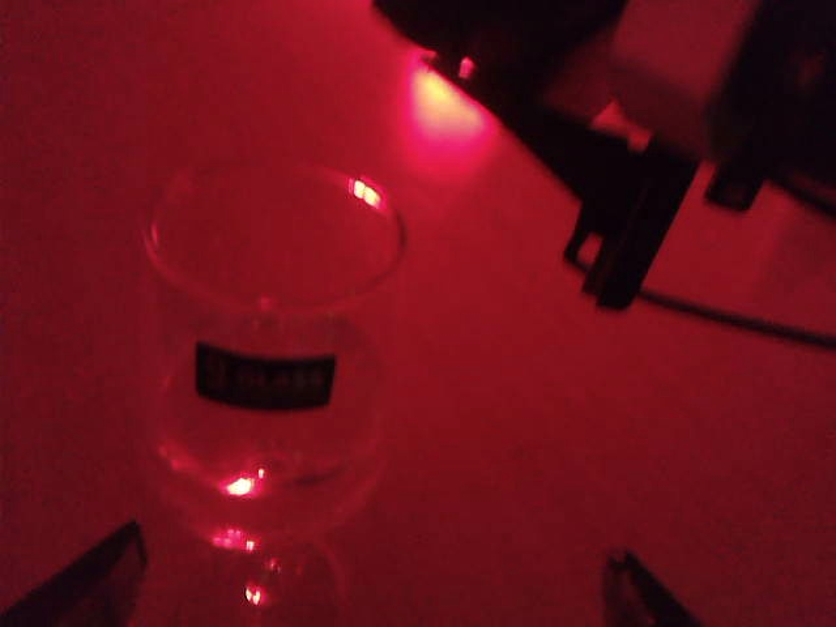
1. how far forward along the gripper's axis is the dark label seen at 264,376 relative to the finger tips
Around 3.7 cm.
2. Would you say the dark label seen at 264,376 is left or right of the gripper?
Left.
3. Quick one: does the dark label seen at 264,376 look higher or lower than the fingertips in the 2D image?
Higher.
